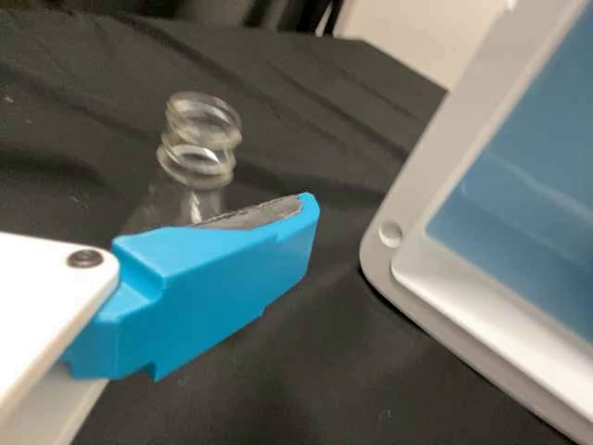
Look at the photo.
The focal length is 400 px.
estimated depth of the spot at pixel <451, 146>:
24.8 cm
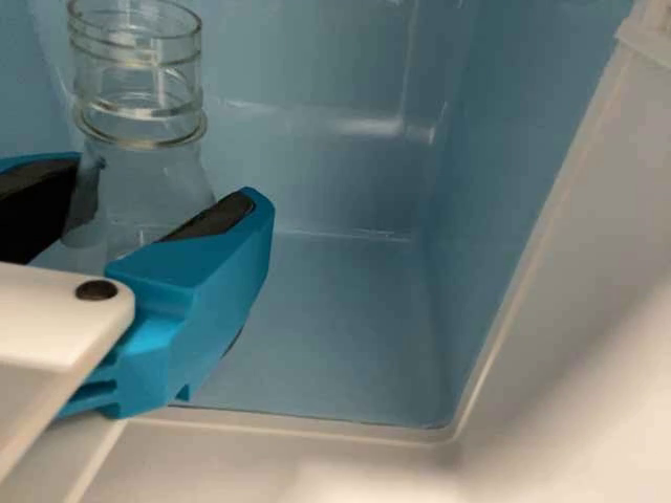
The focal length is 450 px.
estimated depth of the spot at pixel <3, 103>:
22.9 cm
